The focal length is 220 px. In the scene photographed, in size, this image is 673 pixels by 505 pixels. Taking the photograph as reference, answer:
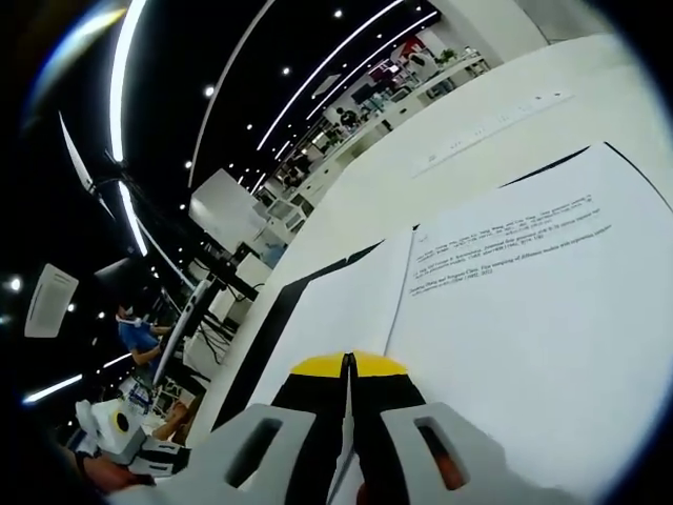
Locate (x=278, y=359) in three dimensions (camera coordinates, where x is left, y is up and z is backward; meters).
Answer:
(0.078, -0.118, -0.232)

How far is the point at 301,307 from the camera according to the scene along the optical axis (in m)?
0.283

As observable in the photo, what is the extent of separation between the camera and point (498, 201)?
0.421ft

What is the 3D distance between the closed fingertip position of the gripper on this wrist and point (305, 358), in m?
0.086

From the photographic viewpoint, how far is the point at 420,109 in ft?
5.352

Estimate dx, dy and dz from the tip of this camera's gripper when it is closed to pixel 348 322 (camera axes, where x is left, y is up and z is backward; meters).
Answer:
(0.001, 0.008, -0.054)

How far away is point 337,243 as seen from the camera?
1.154ft

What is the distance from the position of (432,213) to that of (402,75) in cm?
495.8

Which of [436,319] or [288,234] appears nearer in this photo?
[436,319]

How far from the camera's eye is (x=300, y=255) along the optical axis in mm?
481

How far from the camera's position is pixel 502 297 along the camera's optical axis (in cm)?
8.9

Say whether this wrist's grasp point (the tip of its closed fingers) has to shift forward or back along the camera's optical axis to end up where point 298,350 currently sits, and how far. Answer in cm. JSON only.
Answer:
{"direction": "forward", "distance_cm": 8.7}

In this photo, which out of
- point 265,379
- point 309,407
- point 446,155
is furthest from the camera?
point 446,155

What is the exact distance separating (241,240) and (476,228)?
466.7cm

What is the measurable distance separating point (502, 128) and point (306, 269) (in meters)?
0.371

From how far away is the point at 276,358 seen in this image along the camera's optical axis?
0.240 meters

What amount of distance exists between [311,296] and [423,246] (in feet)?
0.543

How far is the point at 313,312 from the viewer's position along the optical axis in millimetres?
243

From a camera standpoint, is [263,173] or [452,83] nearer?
[452,83]

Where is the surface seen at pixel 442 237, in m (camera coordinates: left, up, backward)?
(-0.073, 0.015, -0.156)

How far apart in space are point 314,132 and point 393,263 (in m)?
5.813

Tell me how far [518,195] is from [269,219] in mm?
3666

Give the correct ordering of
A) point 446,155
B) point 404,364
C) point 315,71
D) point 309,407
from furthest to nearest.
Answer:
point 315,71 > point 446,155 > point 404,364 > point 309,407

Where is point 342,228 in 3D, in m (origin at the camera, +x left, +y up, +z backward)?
(0.004, 0.050, -0.382)

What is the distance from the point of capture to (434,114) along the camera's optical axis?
496mm

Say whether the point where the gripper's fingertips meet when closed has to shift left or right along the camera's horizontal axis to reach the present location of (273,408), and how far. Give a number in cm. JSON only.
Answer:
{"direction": "left", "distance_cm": 2.7}

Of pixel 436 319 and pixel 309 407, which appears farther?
pixel 436 319
